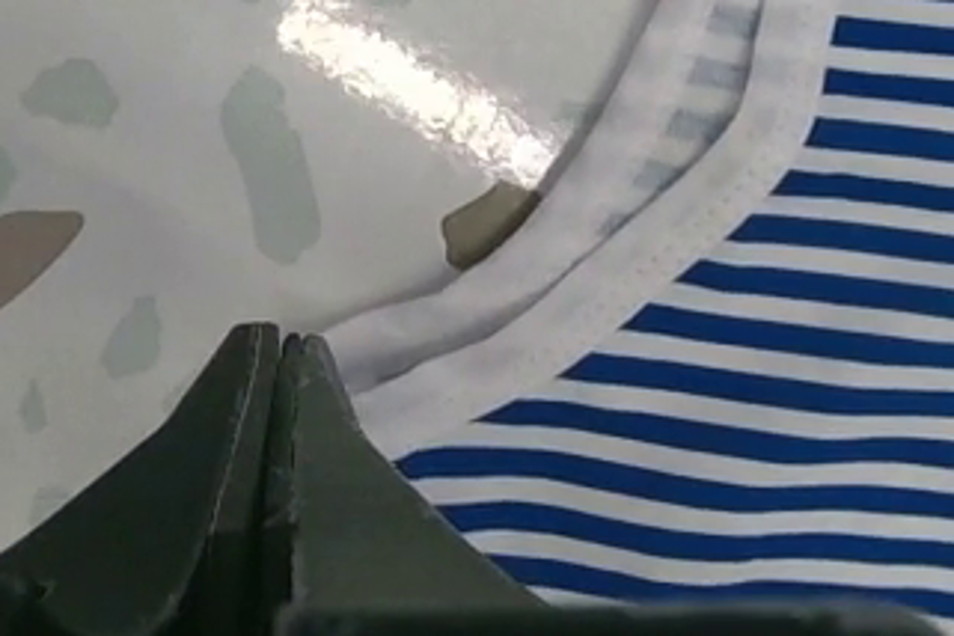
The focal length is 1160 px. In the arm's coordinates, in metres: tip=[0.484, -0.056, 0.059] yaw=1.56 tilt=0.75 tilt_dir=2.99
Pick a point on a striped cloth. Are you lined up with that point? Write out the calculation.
Striped cloth: at (890, 393)
Spot straight below the gripper: (256, 288)
Error right in the image ≈ 0.111 m
Error up in the image ≈ -0.021 m
Image right, in the arm's axes = (cos(yaw), sin(yaw)) = (cos(1.56), sin(1.56)) = (0.011, 1.000)
Image up, in the arm's axes = (-sin(yaw), cos(yaw)) = (-1.000, 0.011)
Move = error right × image right + error up × image up = 0.111 × (0.011, 1.000) + (-0.021) × (-1.000, 0.011) = (0.022, 0.111) m
Target = tip + move = (0.484, -0.056) + (0.022, 0.111) = (0.506, 0.055) m
Distance to move = √(0.022² + 0.111²) = 0.113 m
Lined up (within 0.02 m)? 0.113 ≥ 0.02, so no
